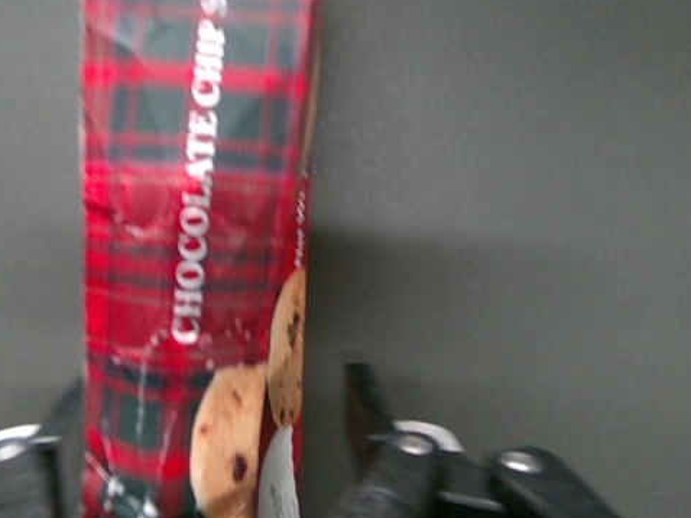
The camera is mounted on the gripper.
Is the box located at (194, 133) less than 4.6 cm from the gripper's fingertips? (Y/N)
N
